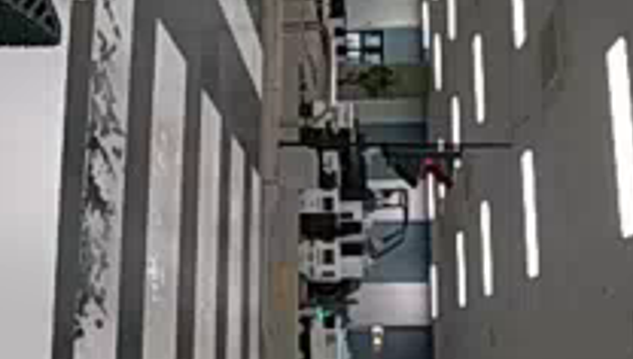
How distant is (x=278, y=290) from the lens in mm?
7269

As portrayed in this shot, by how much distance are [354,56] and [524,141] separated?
5.639 m

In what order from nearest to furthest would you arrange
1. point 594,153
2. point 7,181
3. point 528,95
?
point 7,181 < point 594,153 < point 528,95

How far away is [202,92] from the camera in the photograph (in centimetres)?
433.0

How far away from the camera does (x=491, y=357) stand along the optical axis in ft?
27.767

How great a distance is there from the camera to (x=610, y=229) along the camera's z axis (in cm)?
447.6

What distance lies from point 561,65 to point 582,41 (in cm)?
60.1

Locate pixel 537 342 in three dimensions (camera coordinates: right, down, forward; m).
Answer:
(2.112, 1.566, 6.246)

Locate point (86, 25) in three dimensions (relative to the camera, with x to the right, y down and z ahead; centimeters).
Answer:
(-88.1, -58.5, 257.1)

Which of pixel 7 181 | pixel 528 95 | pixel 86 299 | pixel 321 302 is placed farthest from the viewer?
pixel 321 302

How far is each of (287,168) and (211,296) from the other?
2.812 metres

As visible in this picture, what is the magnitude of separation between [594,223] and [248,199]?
286.5 cm

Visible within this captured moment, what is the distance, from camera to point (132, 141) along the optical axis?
3.032 meters

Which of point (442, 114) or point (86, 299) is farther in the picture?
point (442, 114)

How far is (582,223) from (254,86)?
3162mm

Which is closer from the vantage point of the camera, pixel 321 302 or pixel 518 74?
pixel 518 74

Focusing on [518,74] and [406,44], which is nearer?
[518,74]

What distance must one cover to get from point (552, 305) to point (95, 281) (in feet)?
14.625

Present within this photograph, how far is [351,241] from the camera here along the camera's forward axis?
32.986 feet

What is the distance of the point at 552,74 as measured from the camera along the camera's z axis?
234.65 inches

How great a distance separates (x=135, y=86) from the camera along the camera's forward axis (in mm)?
3094

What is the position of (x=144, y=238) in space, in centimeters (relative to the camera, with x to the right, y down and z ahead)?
(-82.2, 28.7, 313.8)

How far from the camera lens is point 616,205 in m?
4.365
